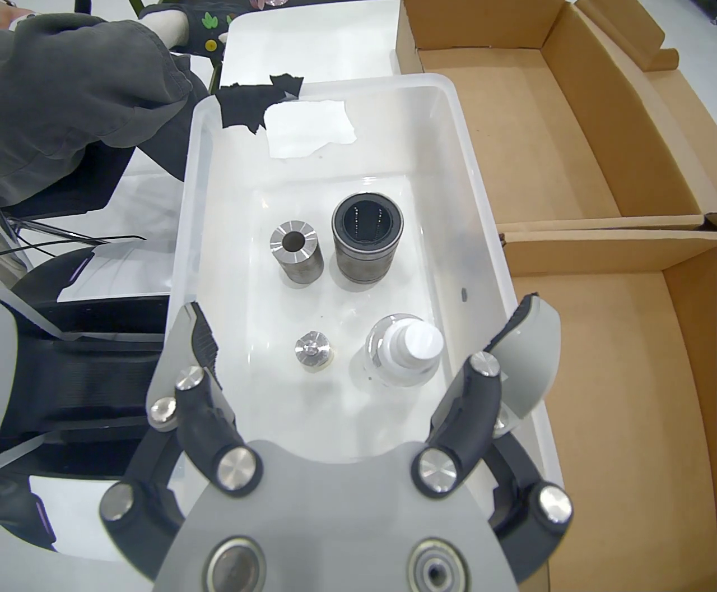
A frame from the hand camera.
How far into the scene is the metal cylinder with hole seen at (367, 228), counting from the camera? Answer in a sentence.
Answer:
Looking through the camera, the metal cylinder with hole seen at (367, 228) is about 8.9 in away.
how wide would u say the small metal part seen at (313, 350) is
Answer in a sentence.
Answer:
Edge to edge, the small metal part seen at (313, 350) spans 1.0 in.
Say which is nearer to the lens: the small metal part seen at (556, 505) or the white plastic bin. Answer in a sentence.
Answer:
For the small metal part seen at (556, 505) versus the white plastic bin, closer to the camera is the small metal part.
